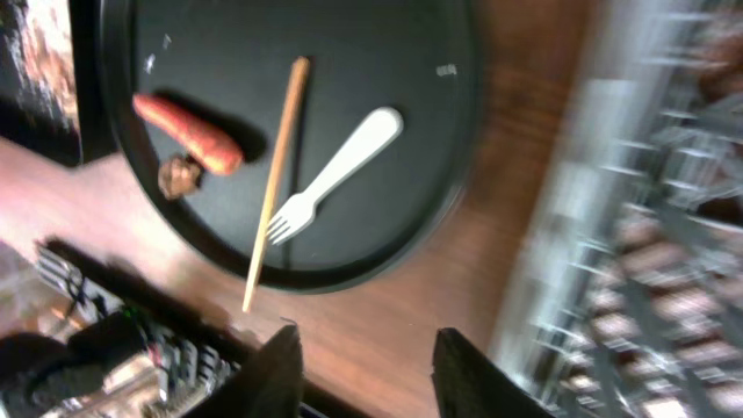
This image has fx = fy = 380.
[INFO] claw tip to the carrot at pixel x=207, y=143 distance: 28cm
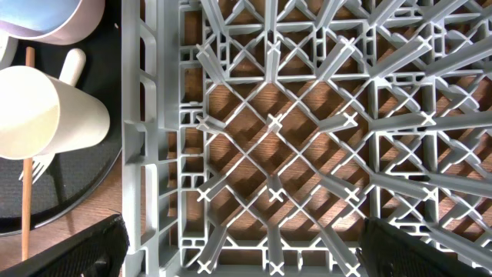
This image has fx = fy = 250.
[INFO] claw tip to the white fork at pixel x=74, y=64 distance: 30cm
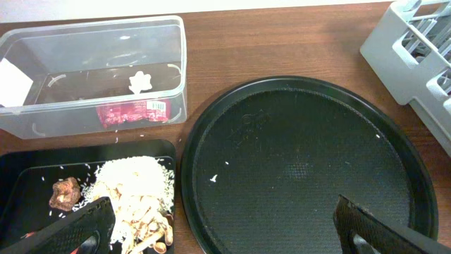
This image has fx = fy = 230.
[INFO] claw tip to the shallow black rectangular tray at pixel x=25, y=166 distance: 41cm
